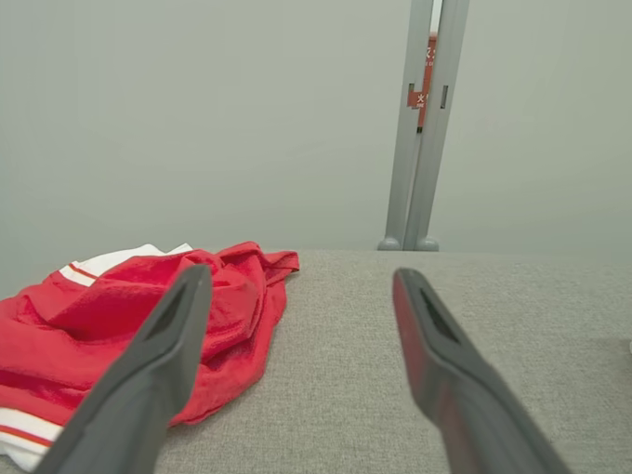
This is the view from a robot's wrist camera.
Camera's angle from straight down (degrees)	63
